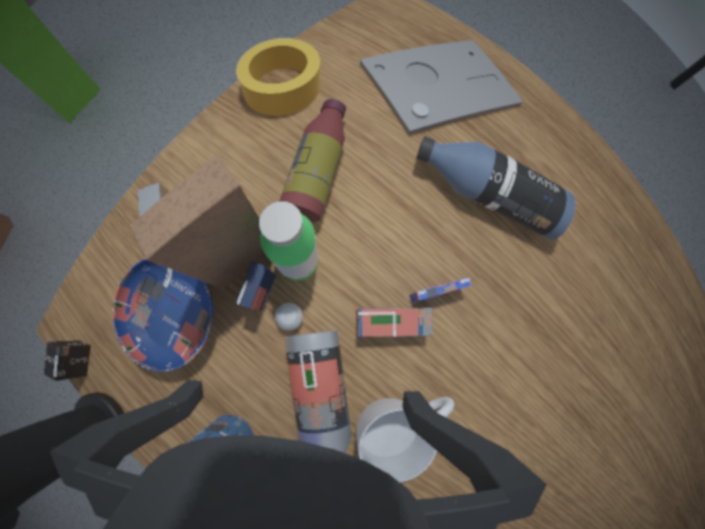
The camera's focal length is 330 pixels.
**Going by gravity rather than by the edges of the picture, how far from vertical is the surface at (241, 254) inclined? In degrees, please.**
0

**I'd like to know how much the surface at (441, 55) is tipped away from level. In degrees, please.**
0

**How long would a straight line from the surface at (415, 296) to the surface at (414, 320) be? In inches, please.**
1

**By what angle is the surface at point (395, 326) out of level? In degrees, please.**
0

